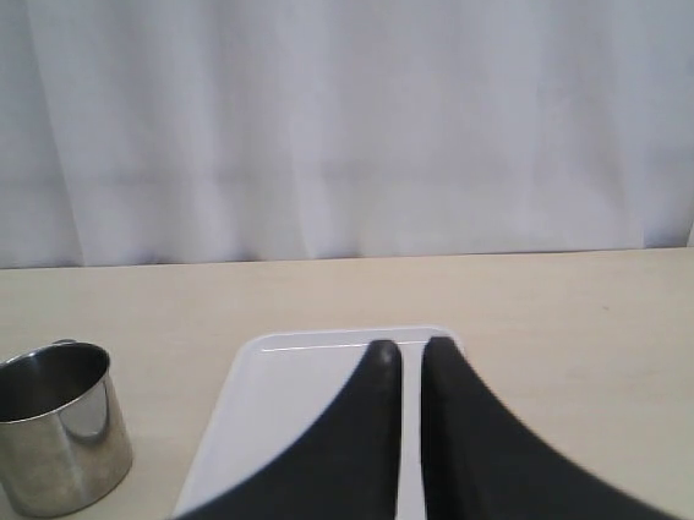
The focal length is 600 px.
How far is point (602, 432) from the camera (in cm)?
44.4
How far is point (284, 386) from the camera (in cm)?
50.6
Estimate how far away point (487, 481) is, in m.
0.066
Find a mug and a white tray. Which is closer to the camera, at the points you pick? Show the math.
Mug: at (66, 453), depth ~ 37.2 cm
White tray: at (284, 378), depth ~ 51.5 cm
Comparison: 37.2 < 51.5
Closer: mug
